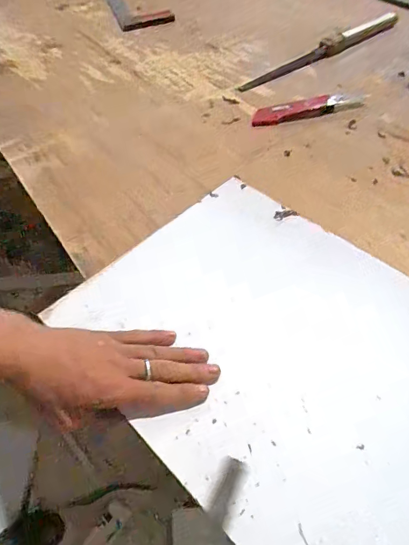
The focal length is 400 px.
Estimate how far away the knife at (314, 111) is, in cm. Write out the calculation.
Edge pixels: (251, 120), (364, 97)
True size parallel to the image plane ≈ 18.9 cm
Size in pixels = sqrt((364 - 251)^2 + (120 - 97)^2) = 115 px
Depth = focal length * true size / size in pixels = 400 * 18.9 / 115 = 65.7 cm
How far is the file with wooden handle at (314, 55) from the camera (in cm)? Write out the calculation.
Edge pixels: (238, 87), (398, 20)
True size parallel to the image plane ≈ 33.1 cm
Size in pixels = sqrt((398 - 238)^2 + (87 - 20)^2) = 173 px
Depth = focal length * true size / size in pixels = 400 * 33.1 / 173 = 76.5 cm
